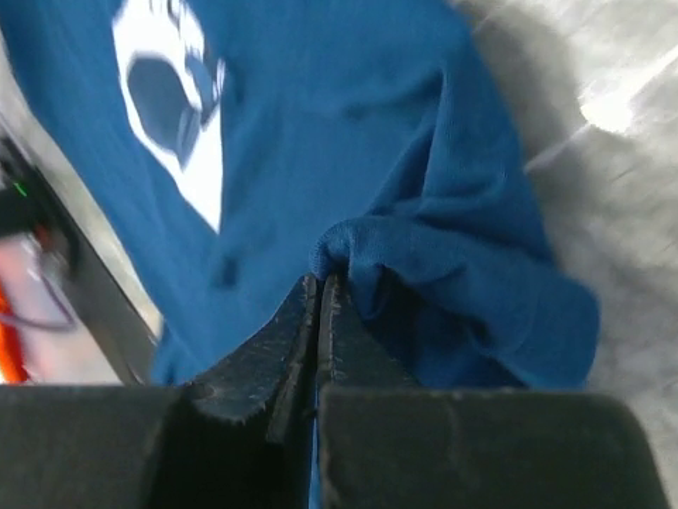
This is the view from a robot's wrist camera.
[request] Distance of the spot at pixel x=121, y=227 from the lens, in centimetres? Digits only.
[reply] 43.2
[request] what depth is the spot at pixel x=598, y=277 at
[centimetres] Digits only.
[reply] 17.1
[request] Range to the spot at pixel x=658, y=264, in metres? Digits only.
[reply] 0.156
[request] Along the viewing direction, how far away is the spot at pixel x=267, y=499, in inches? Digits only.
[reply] 2.4
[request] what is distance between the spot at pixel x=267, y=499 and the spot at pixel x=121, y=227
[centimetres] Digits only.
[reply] 40.6
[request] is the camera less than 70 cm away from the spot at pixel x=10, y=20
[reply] yes
